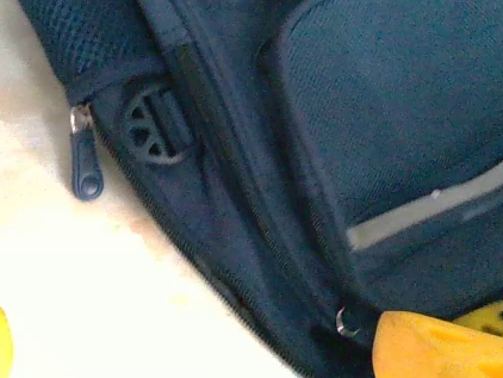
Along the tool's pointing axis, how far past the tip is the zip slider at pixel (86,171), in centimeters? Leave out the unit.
10.3
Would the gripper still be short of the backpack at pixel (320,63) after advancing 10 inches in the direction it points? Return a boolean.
False
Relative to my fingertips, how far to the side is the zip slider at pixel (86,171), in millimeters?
44 left
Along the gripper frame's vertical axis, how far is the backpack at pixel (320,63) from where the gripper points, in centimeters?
2.1 up
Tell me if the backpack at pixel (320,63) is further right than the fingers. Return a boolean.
True
